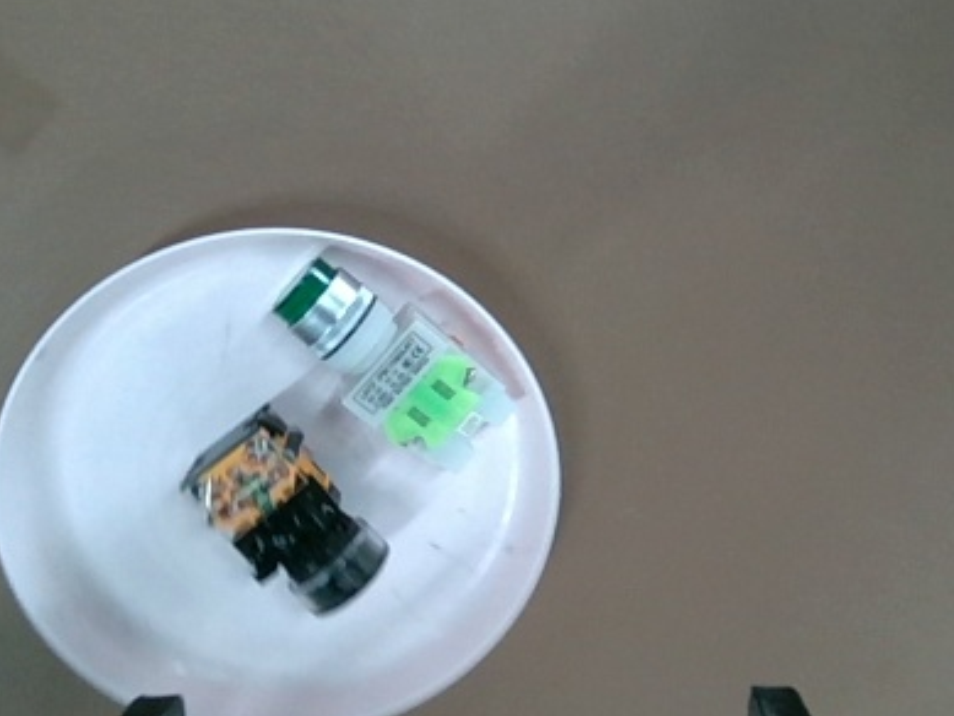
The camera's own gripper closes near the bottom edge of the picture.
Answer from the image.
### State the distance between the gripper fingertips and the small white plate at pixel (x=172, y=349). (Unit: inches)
It measures 7.7 in.

